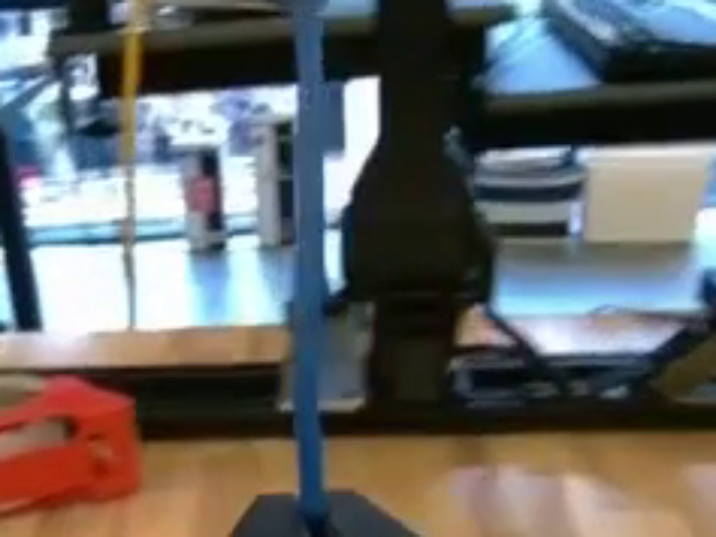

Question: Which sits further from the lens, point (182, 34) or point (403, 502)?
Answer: point (182, 34)

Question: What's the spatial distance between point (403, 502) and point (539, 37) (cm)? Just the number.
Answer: 82.7

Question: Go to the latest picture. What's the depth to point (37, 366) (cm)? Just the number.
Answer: 71.2

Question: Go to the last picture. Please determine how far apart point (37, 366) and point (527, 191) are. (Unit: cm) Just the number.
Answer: 276.7

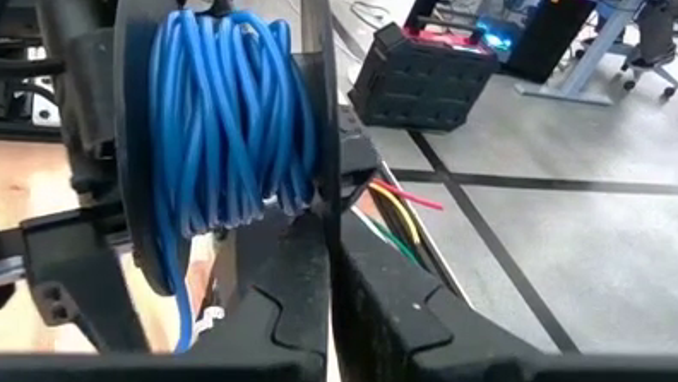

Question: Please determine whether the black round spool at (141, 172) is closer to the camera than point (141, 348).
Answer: Yep

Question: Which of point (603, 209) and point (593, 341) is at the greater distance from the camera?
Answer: point (603, 209)

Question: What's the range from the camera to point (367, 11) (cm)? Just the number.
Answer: 319.8

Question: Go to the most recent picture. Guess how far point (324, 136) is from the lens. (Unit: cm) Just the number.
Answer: 10.4

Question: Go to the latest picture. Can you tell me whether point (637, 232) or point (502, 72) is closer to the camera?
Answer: point (637, 232)

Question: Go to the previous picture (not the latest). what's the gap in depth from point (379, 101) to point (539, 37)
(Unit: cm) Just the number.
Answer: 70.2

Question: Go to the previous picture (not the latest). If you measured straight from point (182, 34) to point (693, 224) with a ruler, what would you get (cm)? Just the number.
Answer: 267.7

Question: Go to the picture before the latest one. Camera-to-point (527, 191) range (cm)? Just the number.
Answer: 335.1

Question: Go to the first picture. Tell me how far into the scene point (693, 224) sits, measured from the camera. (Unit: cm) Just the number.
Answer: 337.5

